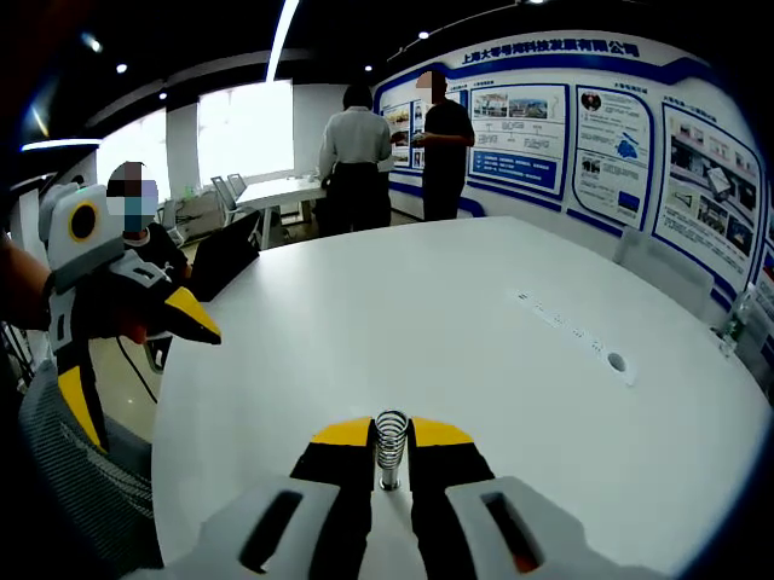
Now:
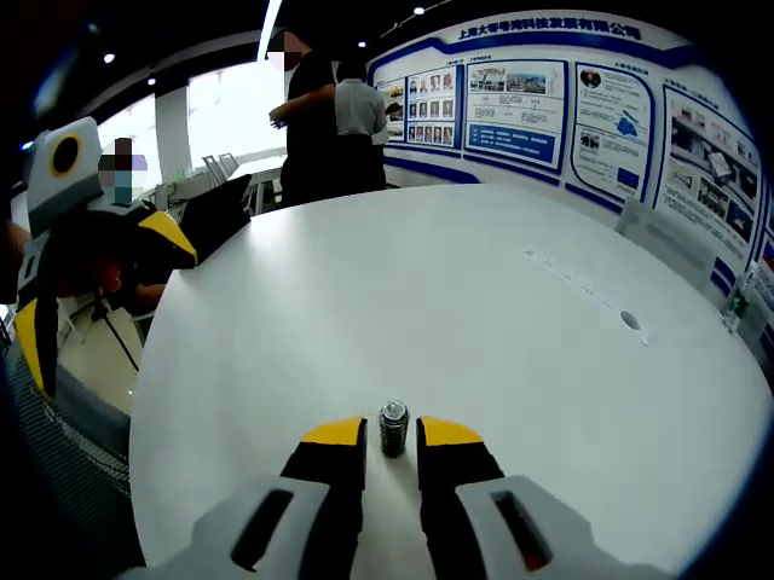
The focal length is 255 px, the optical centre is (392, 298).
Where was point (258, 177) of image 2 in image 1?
[265, 202]
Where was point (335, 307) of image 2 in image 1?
[338, 352]
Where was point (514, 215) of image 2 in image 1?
[511, 253]
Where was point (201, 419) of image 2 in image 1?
[221, 446]
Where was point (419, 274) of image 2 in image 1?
[414, 321]
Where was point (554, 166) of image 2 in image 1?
[556, 191]
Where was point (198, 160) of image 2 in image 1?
[207, 179]
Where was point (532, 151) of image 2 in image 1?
[535, 177]
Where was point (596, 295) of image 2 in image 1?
[583, 336]
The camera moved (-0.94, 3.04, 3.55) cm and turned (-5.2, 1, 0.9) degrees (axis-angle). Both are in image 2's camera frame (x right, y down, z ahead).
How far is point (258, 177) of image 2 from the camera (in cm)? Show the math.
Same point in image 1: (265, 202)
Lens distortion: too large to triangulate
Depth ≈ 159.1 cm
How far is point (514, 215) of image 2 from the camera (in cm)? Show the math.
Same point in image 1: (511, 253)
Lens distortion: too large to triangulate
Depth ≈ 56.4 cm
